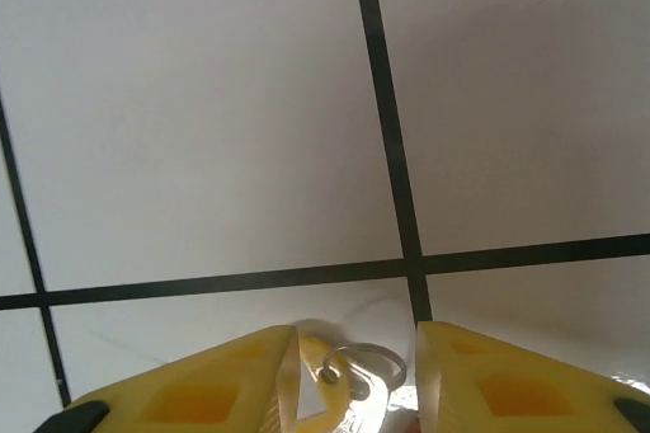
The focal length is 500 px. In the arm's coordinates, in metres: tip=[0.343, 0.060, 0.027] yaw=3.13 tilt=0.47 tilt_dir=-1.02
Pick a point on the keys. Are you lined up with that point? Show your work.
Keys: at (370, 394)
Where the gripper would land: (376, 317)
Offset right in the picture ≈ -0.002 m
Offset up in the picture ≈ -0.018 m
Picture right, in the arm's axes = (cos(yaw), sin(yaw)) = (cos(3.13), sin(3.13)) = (-1.000, 0.012)
Picture up, in the arm's axes = (-sin(yaw), cos(yaw)) = (-0.012, -1.000)
Move = offset right · picture right + offset up · picture up = -0.002 · (-1.000, 0.012) + (-0.018) · (-0.012, -1.000) = (0.002, 0.018) m
Goal = tip + move = (0.343, 0.060) + (0.002, 0.018) = (0.345, 0.078) m
Distance to move = √(0.002² + 0.018²) = 0.018 m
Lined up (within 0.02 m)? 0.018 < 0.02, so yes
